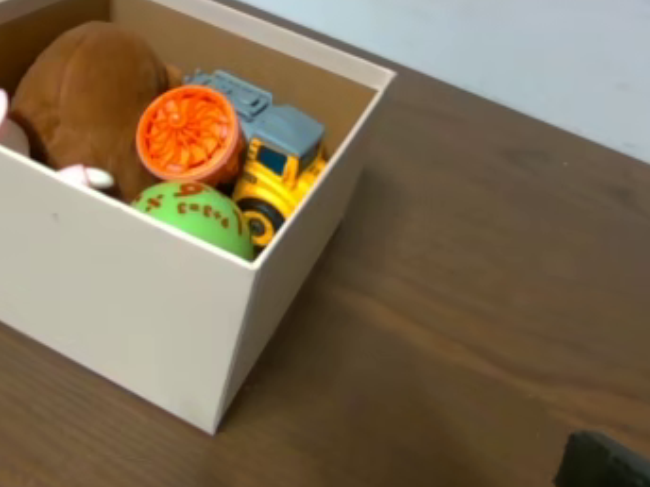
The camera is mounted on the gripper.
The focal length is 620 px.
distance camera point [352, 16]
Answer in a sentence. Answer: From the viewpoint of this photo, point [352, 16] is 23.6 inches away.
distance camera point [630, 263]
Answer in a sentence. Answer: From the viewpoint of this photo, point [630, 263] is 17.9 inches away.
distance camera point [569, 270]
Answer in a sentence. Answer: From the viewpoint of this photo, point [569, 270] is 16.8 inches away.
distance camera point [250, 450]
Answer in a sentence. Answer: From the viewpoint of this photo, point [250, 450] is 10.3 inches away.
distance camera point [371, 157]
Answer in a sentence. Answer: From the viewpoint of this photo, point [371, 157] is 18.4 inches away.
distance camera point [552, 202]
Answer in a sentence. Answer: From the viewpoint of this photo, point [552, 202] is 19.2 inches away.
Say how far point [352, 16] is from point [437, 14]. Answer in a sentence. Answer: The 3D distance between point [352, 16] and point [437, 14] comes to 3.2 inches.
